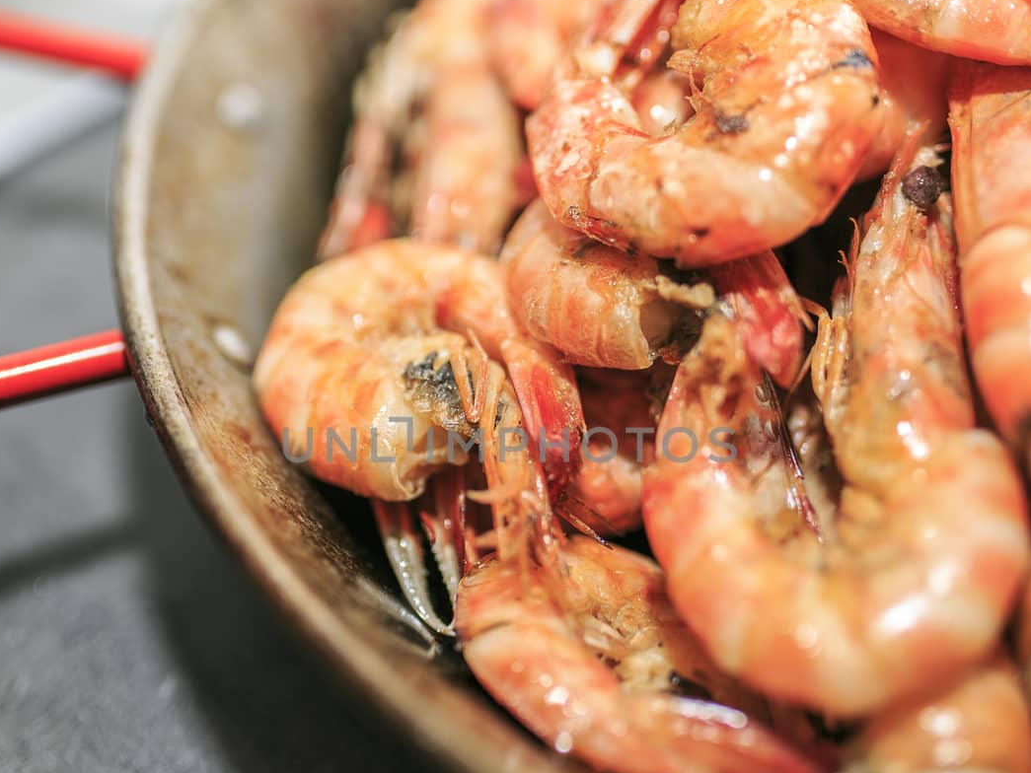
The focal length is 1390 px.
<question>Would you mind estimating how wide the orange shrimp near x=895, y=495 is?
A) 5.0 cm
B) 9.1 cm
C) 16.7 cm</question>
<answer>A</answer>
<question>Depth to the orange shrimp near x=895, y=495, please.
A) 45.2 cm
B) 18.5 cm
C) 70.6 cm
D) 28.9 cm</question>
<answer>B</answer>
